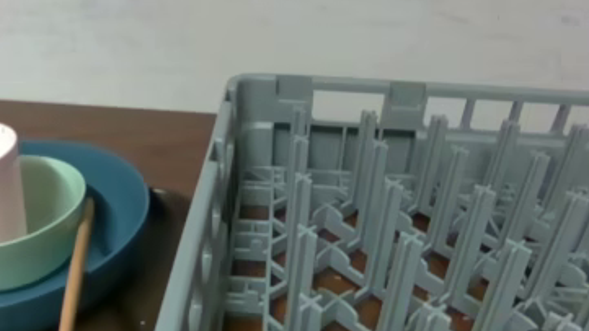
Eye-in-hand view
distance camera the spot at (372, 273)
A. 51.8 cm
B. 34.7 cm
-> B. 34.7 cm
How far off is the spot at (111, 28) from whoever took this picture?
A. 105.7 cm
B. 189.0 cm
C. 59.1 cm
-> C. 59.1 cm
in the picture how much farther away the spot at (496, 258) is than the spot at (578, 203)
A. 5.2 cm
B. 2.5 cm
-> A. 5.2 cm
Now find how far the spot at (496, 258) is from the spot at (480, 80).
A. 43.2 cm
B. 29.5 cm
-> B. 29.5 cm
Report the point-to-point distance between the spot at (111, 28) and the spot at (511, 119).
A. 68.9 cm
B. 42.6 cm
-> B. 42.6 cm
How far is the spot at (446, 123) from the spot at (372, 273)?
A. 17.8 cm
B. 27.5 cm
C. 42.5 cm
-> A. 17.8 cm
From this vantage point, how far off is the spot at (480, 80)?
A. 61.0 cm
B. 13.2 cm
C. 28.3 cm
-> A. 61.0 cm
please estimate depth for the spot at (511, 119)
A. 46.9 cm
B. 95.9 cm
-> A. 46.9 cm
